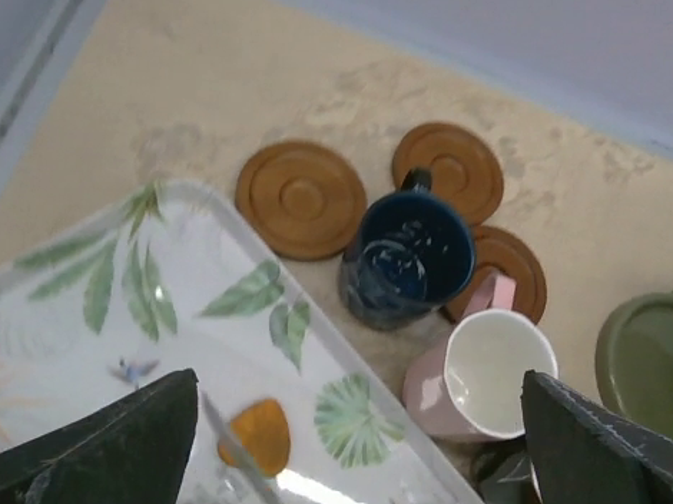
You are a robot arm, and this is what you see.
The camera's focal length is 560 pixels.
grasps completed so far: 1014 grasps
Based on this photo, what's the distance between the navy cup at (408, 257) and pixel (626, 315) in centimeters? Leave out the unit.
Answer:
22.3
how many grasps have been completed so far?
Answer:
1014 grasps have been completed so far.
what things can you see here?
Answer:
i can see a dark blue mug, a pink mug, round brown coasters, a leaf-patterned tray, an orange-brown object and something round and green.
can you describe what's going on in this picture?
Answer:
it's a view from above of a beige surface with a dark blue mug, a pink mug and some round brown coasters. a white tray with a green leaf pattern sits at the lower left, with an orange-brown object on it. there's a green dish-like item at the right edge, and dark gripper fingers poke in from the bottom.
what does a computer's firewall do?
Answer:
blocks unwanted network traffic
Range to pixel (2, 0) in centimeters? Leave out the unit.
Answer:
48.2
